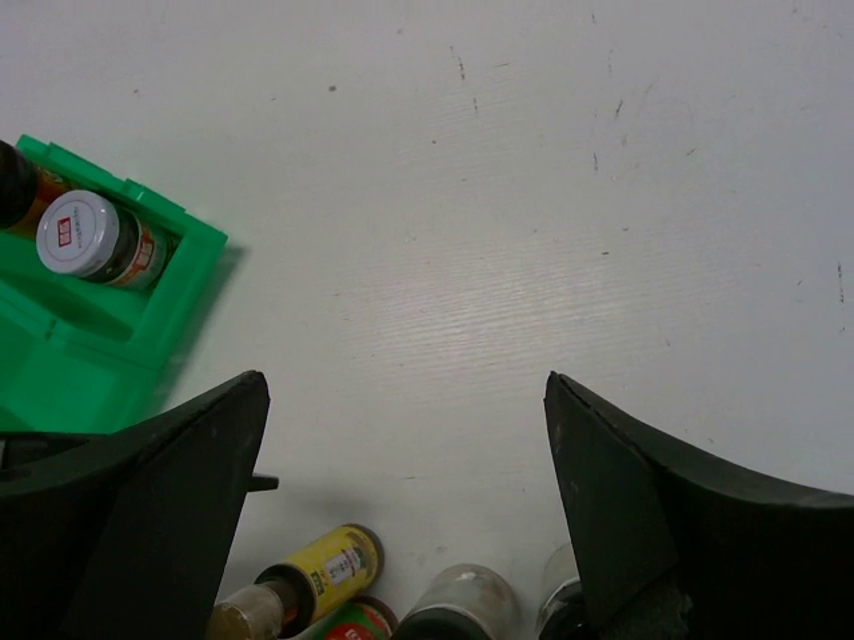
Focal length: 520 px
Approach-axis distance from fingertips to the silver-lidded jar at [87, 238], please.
Roughly 188 mm.
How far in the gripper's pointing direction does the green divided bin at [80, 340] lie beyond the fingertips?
The green divided bin at [80, 340] is 145 mm ahead.
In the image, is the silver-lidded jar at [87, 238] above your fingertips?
Yes.
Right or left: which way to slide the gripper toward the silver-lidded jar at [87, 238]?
My answer: left.
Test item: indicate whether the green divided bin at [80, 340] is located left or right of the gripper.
Left.
